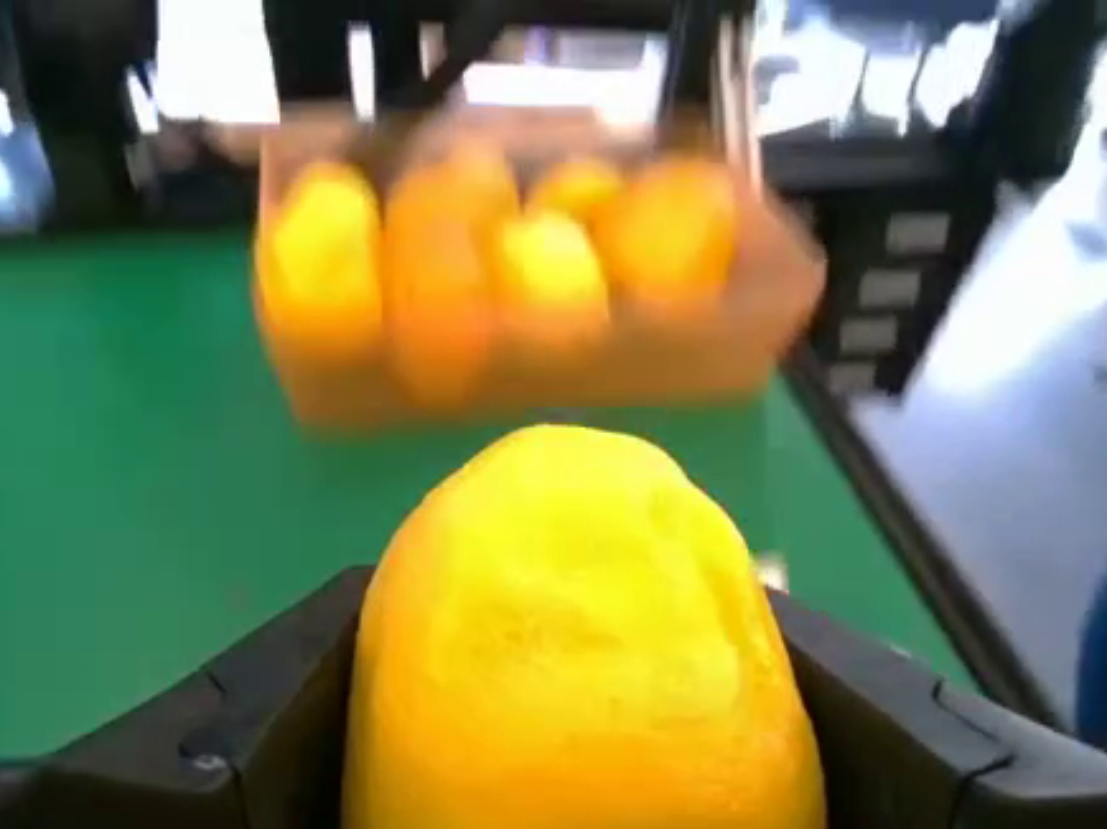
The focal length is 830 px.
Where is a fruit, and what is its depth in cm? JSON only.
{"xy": [584, 759], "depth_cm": 6.5}
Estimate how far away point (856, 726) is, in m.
0.072
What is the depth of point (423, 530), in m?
0.083
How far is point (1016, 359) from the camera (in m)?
1.742
